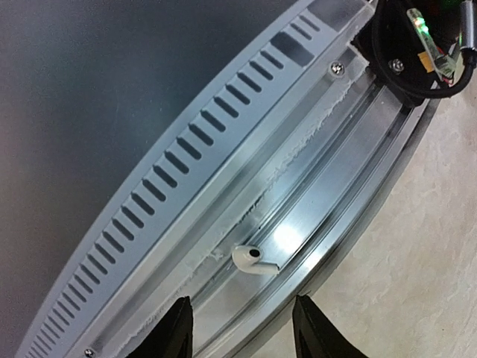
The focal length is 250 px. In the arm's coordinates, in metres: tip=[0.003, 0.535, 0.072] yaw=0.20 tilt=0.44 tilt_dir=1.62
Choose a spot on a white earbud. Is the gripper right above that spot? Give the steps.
White earbud: pixel (246, 256)
Going straight down, the gripper lands at: (235, 264)
Gap right in the picture ~ 0.006 m
Gap up in the picture ~ 0.007 m
Picture right, in the arm's axes = (cos(yaw), sin(yaw)) = (cos(0.20), sin(0.20)) = (0.980, 0.199)
Picture up, in the arm's axes = (-sin(yaw), cos(yaw)) = (-0.199, 0.980)
Move = gap right * picture right + gap up * picture up = 0.006 * (0.980, 0.199) + 0.007 * (-0.199, 0.980) = (0.004, 0.008) m
Target = tip + move = (0.003, 0.535) + (0.004, 0.008) = (0.007, 0.543) m
Distance to move = sqrt(0.004**2 + 0.008**2) = 0.009 m
Lined up (within 0.02 m)? 0.009 < 0.02, so yes
